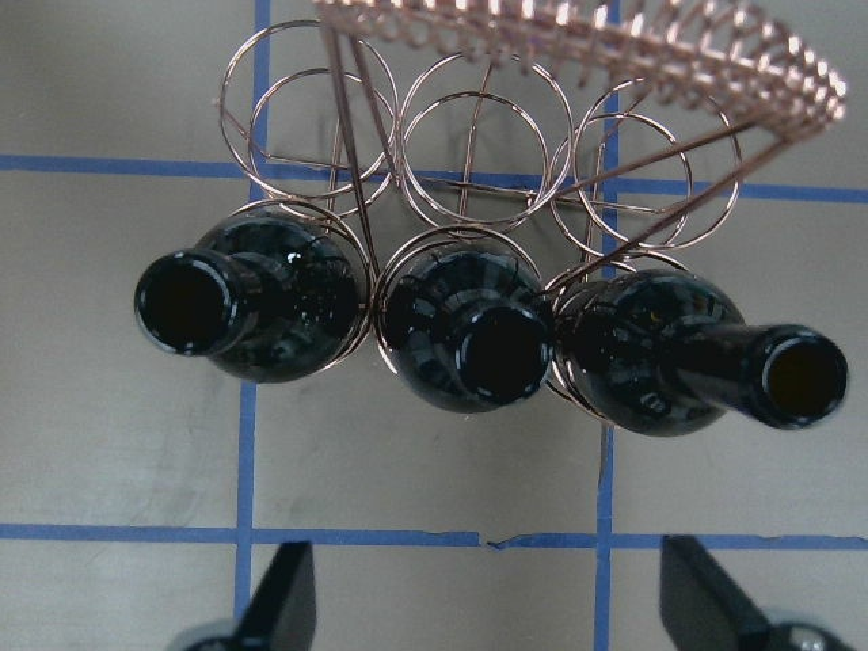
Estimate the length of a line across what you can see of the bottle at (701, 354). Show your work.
Physical size ~ 6.0 cm
Opposite edges: (701, 280), (701, 426)
Apparent size = 426 - 280 = 146 px
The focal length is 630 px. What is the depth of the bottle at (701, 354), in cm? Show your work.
Distance = focal length * physical size / apparent size = 630 * 6.0 / 146 = 25.9 cm
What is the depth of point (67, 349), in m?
0.407
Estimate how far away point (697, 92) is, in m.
0.102
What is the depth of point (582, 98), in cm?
42.5
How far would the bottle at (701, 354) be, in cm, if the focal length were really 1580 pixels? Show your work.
Distance = focal length * physical size / apparent size = 1580 * 6.0 / 146 = 64.9 cm
